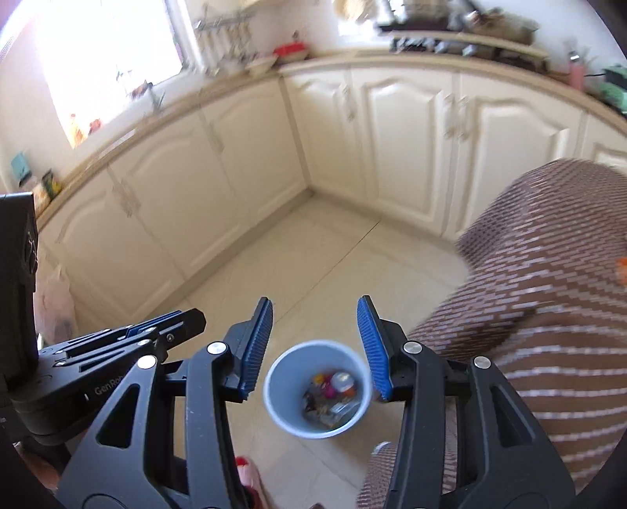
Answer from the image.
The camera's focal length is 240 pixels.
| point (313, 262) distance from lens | 42.1 in. |
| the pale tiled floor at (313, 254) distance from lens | 43.3 in. |
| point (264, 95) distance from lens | 36.9 in. |
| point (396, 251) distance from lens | 39.8 in. |
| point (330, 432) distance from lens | 14.9 in. |
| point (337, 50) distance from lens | 45.7 in. |
